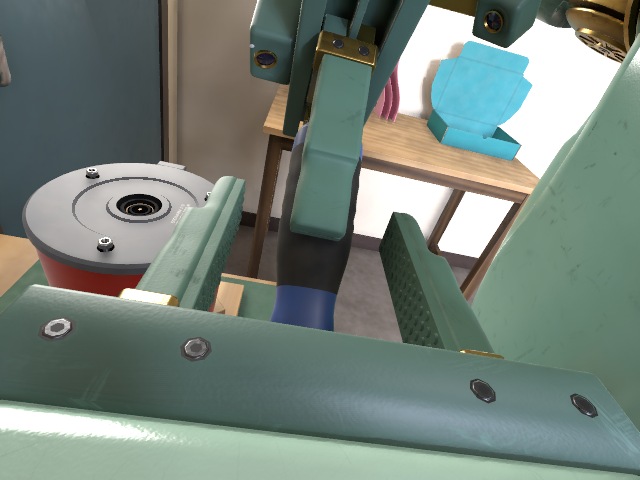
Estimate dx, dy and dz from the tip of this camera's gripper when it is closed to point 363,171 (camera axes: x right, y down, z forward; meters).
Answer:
(0.227, -0.344, 1.703)

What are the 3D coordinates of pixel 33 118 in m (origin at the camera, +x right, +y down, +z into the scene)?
(-0.563, -0.239, 0.704)

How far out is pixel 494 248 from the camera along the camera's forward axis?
57.39 inches

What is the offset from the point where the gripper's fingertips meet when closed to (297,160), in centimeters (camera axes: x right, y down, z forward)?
(-0.8, -2.4, 0.1)

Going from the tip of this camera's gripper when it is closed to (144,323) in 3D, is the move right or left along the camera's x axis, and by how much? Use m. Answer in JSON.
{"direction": "left", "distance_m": 0.027}

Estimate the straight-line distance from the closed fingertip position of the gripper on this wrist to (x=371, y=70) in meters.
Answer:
0.065

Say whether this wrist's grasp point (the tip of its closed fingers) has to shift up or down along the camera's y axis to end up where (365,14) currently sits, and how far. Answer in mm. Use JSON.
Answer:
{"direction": "up", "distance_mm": 87}

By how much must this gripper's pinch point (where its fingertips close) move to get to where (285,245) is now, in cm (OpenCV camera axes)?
(-1.2, 1.2, -1.1)

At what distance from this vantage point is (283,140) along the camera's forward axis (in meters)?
1.199

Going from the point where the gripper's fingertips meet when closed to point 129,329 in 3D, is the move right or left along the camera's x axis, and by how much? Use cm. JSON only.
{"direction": "left", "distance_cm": 2.9}

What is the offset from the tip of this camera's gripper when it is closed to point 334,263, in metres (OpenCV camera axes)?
(0.007, 0.019, -0.011)

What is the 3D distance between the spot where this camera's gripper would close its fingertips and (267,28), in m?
0.088

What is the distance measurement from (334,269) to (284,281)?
0.066 feet

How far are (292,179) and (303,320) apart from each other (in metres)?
0.058

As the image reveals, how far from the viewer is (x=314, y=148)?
0.441 ft

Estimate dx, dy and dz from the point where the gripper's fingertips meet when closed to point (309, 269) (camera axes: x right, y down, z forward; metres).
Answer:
(-0.002, 0.022, -0.014)

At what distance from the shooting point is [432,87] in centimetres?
150.7

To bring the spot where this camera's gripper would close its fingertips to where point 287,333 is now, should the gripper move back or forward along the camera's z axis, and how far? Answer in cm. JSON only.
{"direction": "back", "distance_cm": 8.8}

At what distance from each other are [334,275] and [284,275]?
2.0cm

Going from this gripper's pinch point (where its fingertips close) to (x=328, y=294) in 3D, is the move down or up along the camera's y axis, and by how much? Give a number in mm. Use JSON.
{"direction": "down", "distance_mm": 31}
